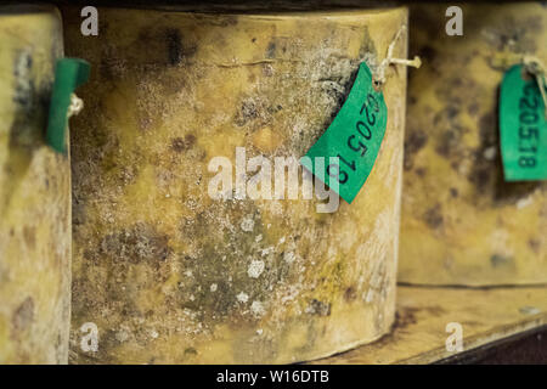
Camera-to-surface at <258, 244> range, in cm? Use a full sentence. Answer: The estimated depth of the surface at <258, 244> from the camera is 100.9 centimetres.
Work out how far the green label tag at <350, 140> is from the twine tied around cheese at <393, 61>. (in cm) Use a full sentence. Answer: The twine tied around cheese at <393, 61> lies at a distance from the green label tag at <350, 140> of about 7.6 centimetres.
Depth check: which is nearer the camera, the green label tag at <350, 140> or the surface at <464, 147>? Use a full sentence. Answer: Of the two, the green label tag at <350, 140> and the surface at <464, 147>, the one nearest the camera is the green label tag at <350, 140>.
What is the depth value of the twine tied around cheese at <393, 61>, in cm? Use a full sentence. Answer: The twine tied around cheese at <393, 61> lies at roughly 106.5 centimetres from the camera.
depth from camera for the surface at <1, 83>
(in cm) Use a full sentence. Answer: The surface at <1, 83> lies at roughly 85.6 centimetres from the camera.
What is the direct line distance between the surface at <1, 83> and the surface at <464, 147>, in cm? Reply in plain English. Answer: Straight-line distance, the surface at <1, 83> to the surface at <464, 147>: 45.9 centimetres.
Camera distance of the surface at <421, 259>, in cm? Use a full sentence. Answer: The depth of the surface at <421, 259> is 124.2 centimetres.
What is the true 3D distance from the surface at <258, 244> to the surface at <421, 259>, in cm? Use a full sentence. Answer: From the surface at <258, 244> to the surface at <421, 259> it is 26.5 centimetres.
